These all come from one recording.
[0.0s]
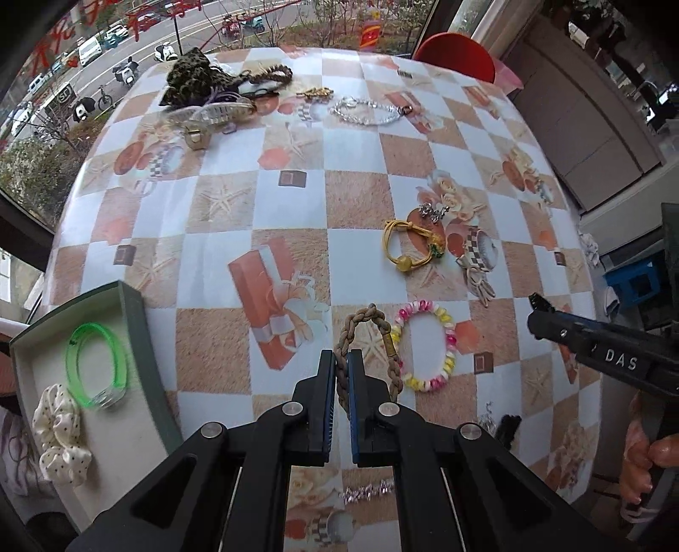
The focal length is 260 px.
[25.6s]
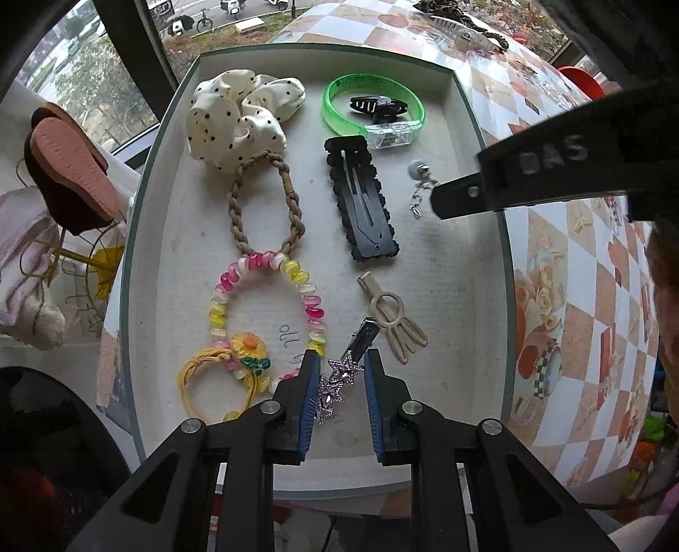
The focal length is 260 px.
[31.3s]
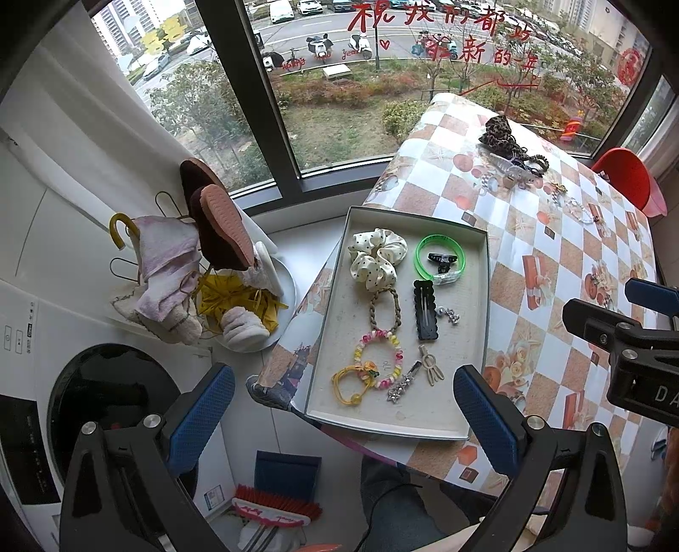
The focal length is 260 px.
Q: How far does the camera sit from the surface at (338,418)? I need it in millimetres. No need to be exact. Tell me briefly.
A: That's 301 millimeters.
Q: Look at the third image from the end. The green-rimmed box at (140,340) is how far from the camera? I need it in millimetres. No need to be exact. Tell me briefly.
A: Maybe 152 millimeters.
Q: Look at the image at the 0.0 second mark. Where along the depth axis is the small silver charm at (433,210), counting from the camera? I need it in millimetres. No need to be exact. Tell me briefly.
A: It's 241 millimeters away.
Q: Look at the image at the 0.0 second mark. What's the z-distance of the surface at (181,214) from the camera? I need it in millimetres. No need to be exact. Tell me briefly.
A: Roughly 199 millimeters.
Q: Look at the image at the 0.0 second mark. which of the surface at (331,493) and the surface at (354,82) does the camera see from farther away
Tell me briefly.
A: The farther one is the surface at (354,82).
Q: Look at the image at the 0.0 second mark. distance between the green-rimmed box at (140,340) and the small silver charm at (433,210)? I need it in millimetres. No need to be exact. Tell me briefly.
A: That's roughly 284 millimeters.
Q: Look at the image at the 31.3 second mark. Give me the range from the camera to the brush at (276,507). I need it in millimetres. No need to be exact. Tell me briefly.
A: Looks like 617 millimeters.
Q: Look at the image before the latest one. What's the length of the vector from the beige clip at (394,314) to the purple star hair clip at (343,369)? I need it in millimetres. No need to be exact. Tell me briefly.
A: That's roughly 43 millimeters.
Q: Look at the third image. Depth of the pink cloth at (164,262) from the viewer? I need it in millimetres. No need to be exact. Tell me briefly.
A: Approximately 462 millimeters.
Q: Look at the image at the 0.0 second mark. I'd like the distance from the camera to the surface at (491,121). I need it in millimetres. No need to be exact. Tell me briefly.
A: 317 millimeters or so.
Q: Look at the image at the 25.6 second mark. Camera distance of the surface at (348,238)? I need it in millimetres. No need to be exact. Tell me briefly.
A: I'd estimate 142 millimeters.
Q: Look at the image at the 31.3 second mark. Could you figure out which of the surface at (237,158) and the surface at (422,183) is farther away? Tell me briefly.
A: That would be the surface at (237,158).
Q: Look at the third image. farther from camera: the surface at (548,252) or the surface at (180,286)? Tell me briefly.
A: The surface at (180,286) is the farther one.
